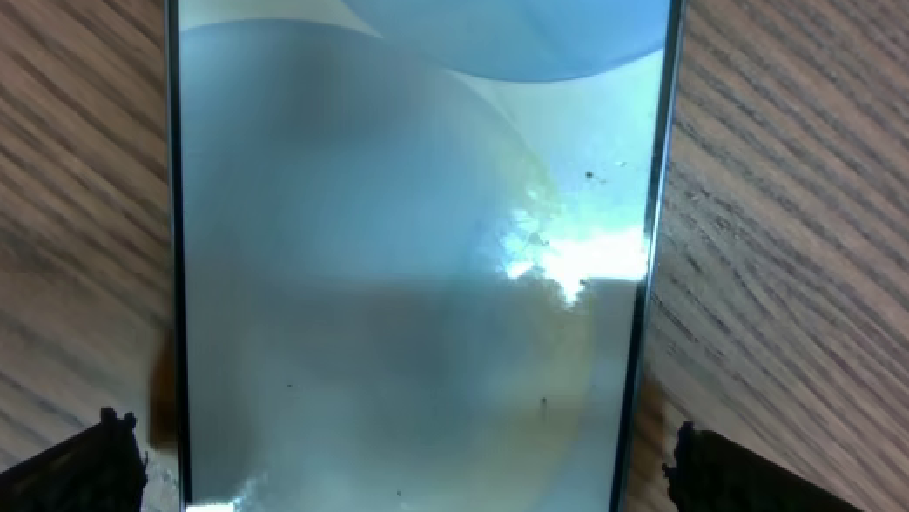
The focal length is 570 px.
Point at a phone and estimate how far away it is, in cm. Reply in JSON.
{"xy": [420, 80], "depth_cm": 8.3}
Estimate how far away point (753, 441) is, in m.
0.107
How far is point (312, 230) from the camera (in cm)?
8.9
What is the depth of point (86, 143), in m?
0.096
